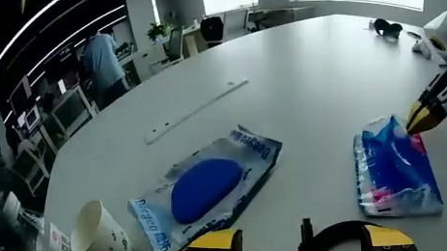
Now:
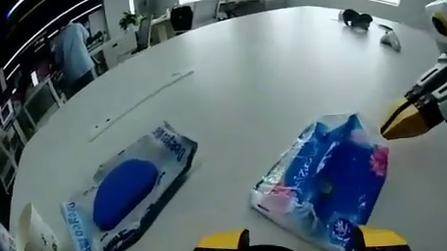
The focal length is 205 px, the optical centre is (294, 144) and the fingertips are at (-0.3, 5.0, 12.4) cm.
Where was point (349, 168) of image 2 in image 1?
[407, 159]
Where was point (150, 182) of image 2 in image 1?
[235, 178]
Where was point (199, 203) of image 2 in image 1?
[289, 193]
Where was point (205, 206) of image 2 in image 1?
[295, 195]
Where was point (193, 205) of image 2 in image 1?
[283, 195]
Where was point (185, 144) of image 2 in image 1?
[269, 144]
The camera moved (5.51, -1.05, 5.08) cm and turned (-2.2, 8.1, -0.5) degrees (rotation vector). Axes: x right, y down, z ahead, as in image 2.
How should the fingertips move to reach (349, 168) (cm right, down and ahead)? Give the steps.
Match in image 1: (407, 159)
Lens distortion: too large to triangulate
Depth ≈ 19.4 cm
Right of the camera ≈ 5.5 cm
Down from the camera ≈ 2.4 cm
From the fingertips = (right, down, depth) − fingertips = (5.5, 2.4, 19.4) − (-0.3, 5.0, 12.4) = (5.8, -2.6, 7.0) cm
Between the fingers? no
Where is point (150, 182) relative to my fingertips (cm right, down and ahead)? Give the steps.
Match in image 1: (235, 178)
Lens distortion: too large to triangulate
Depth ≈ 18.5 cm
Right of the camera ≈ -16.2 cm
Down from the camera ≈ 4.4 cm
From the fingertips = (right, down, depth) − fingertips = (-16.2, 4.4, 18.5) − (-0.3, 5.0, 12.4) = (-15.9, -0.6, 6.1) cm
Between the fingers? no
